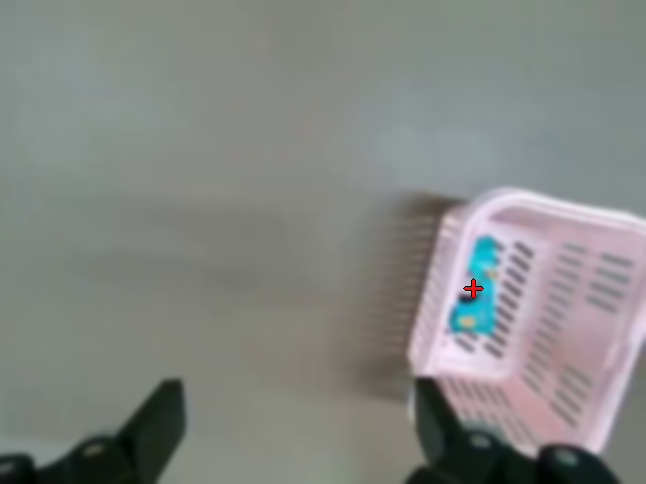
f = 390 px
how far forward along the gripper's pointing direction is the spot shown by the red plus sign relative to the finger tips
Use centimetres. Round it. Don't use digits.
thirty-three centimetres
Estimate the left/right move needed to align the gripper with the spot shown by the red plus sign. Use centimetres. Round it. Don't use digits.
right by twenty centimetres
